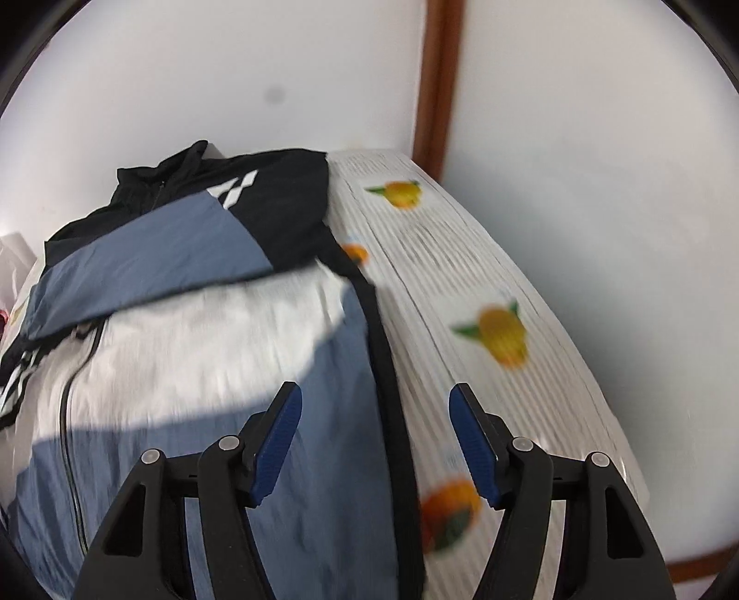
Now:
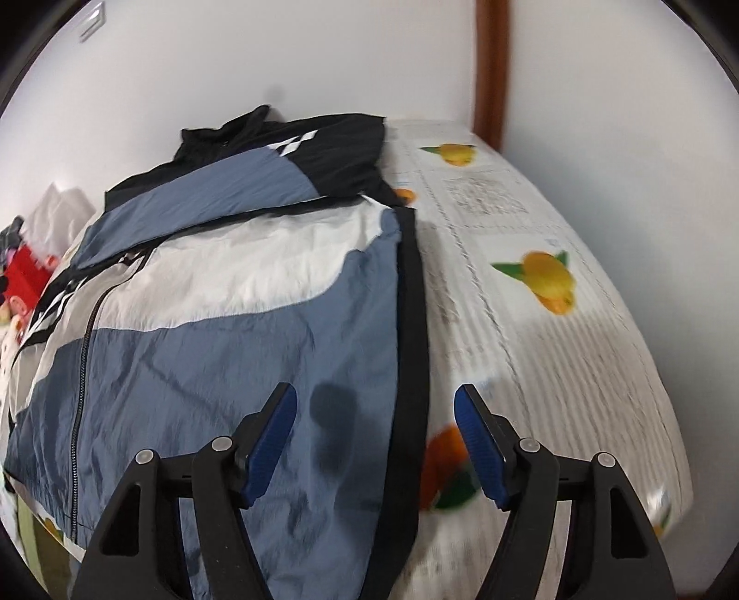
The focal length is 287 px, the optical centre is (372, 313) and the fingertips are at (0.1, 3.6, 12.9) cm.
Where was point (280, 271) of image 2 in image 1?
[249, 360]
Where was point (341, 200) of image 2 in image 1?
[295, 268]
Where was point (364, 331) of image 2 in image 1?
[350, 433]
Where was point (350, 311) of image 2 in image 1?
[333, 412]
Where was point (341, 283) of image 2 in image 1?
[316, 378]
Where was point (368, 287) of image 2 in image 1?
[344, 384]
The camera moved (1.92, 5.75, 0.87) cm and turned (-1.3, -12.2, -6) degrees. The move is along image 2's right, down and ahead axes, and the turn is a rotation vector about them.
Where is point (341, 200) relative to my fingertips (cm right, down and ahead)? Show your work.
Same point in image 1: (295, 268)
Lens distortion: too large to triangulate
Estimated depth: about 27.0 cm
Right of the camera: about -3.1 cm
Down from the camera: about -11.3 cm
Offset = (right, down, depth) - fingertips = (-3.1, -11.3, 27.0) - (0.1, 3.6, 12.9) = (-3.2, -14.9, 14.1) cm
Between the fingers? no
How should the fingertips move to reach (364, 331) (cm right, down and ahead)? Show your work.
Same point in image 1: (350, 433)
Lens distortion: too large to triangulate
Estimated depth: about 15.5 cm
Right of the camera = (x - centre x) * depth / focal length = (364 - 372) * 15.5 / 287 = -0.4 cm
Down from the camera = (y - centre y) * depth / focal length = (331 - 313) * 15.5 / 287 = 1.0 cm
Offset = (right, down, depth) - fingertips = (-0.4, 1.0, 15.5) - (0.1, 3.6, 12.9) = (-0.5, -2.6, 2.6) cm
Between the fingers? no
